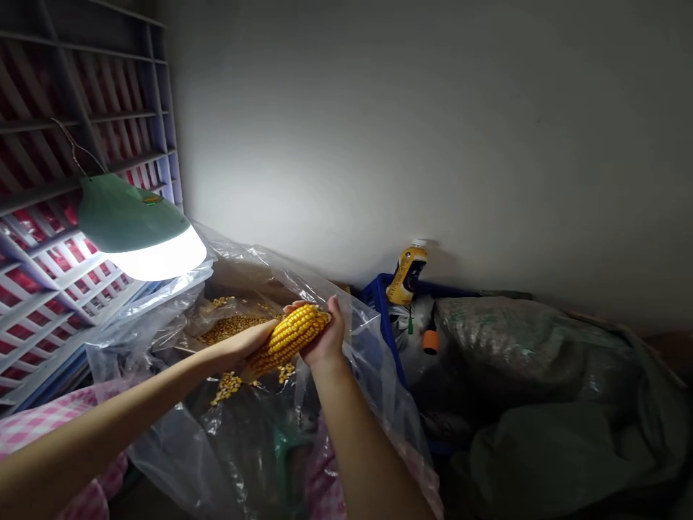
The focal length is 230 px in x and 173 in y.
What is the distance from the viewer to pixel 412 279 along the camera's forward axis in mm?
595

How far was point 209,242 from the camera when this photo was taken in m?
0.54

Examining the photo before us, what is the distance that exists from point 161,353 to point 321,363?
0.34m

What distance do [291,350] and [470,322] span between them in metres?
0.47

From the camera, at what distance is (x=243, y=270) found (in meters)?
0.58

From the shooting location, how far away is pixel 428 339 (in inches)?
21.02

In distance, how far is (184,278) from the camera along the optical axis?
1.049 feet

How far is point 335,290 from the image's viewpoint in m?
0.51

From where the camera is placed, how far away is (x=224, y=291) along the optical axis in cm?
67.1

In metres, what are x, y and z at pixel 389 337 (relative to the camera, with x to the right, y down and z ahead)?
(0.085, 0.215, 0.497)

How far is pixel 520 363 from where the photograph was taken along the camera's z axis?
0.48 metres

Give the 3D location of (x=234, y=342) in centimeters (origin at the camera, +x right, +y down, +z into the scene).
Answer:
(-13.6, 13.2, 25.5)

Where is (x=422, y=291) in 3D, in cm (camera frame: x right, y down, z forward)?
(22.2, 12.7, 73.9)

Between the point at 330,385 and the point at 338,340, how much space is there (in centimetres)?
6.3

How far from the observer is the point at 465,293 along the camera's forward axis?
759 millimetres
